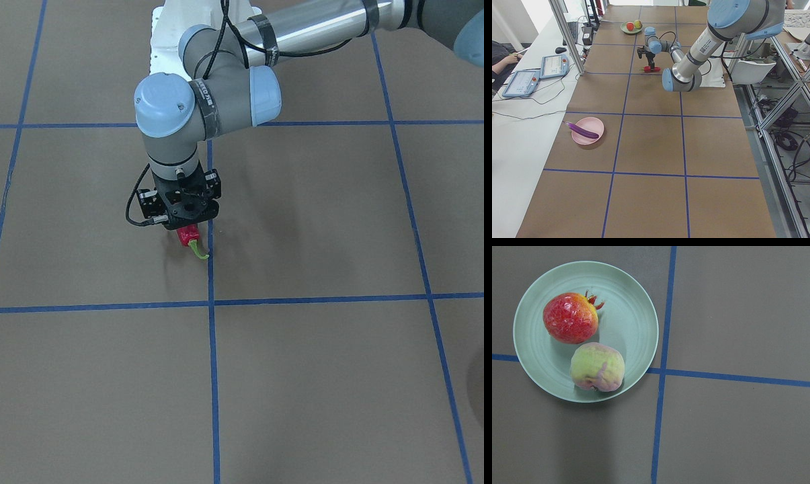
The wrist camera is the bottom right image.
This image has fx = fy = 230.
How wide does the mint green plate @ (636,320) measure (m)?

About 0.23 m

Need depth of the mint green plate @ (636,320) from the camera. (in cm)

About 39 cm

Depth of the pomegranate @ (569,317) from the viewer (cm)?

About 32 cm

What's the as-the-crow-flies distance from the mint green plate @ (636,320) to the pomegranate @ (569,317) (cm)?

About 11 cm

